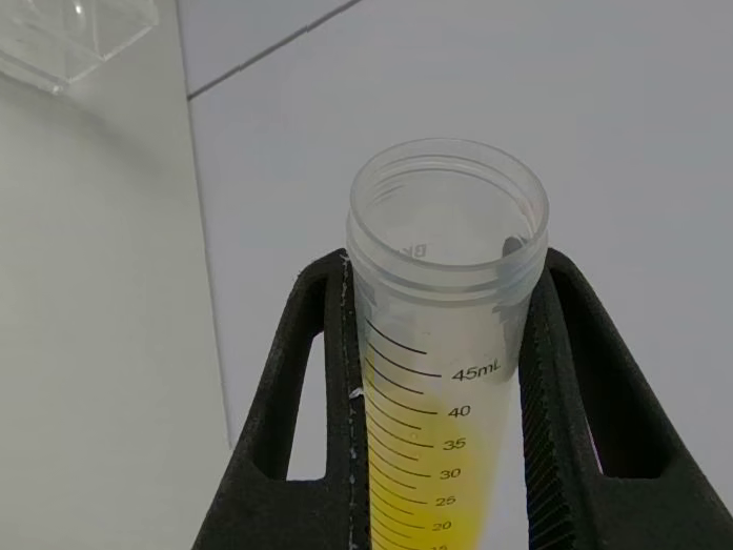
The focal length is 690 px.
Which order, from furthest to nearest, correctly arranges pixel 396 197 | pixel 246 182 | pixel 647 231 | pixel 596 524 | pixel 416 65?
pixel 246 182, pixel 416 65, pixel 647 231, pixel 396 197, pixel 596 524

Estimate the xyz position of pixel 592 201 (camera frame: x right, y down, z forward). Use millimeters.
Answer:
(100, -32, 302)

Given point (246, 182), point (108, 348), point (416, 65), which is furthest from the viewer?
point (246, 182)

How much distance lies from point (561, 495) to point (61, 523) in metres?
0.255

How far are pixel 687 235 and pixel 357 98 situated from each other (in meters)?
0.190

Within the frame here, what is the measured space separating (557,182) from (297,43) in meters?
0.190

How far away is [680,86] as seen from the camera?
292 mm

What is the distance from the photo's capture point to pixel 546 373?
99mm

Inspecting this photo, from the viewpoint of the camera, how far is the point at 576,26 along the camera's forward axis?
0.323 metres

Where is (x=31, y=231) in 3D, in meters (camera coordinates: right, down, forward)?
(-0.152, -0.019, 0.314)

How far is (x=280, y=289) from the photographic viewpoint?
0.382 meters

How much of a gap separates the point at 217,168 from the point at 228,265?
0.215 feet

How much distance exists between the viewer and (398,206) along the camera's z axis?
123 millimetres

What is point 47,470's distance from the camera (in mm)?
281

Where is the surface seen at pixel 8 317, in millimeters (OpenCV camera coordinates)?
(-150, 18, 290)

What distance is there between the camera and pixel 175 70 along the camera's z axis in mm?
450

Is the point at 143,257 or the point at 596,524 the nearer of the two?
the point at 596,524

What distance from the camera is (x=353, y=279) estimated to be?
119mm

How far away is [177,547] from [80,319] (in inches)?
4.62

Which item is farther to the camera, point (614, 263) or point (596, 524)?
point (614, 263)

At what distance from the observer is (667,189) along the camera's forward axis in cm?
28.6

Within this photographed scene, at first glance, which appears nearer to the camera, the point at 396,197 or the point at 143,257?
the point at 396,197

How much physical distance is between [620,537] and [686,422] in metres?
0.216
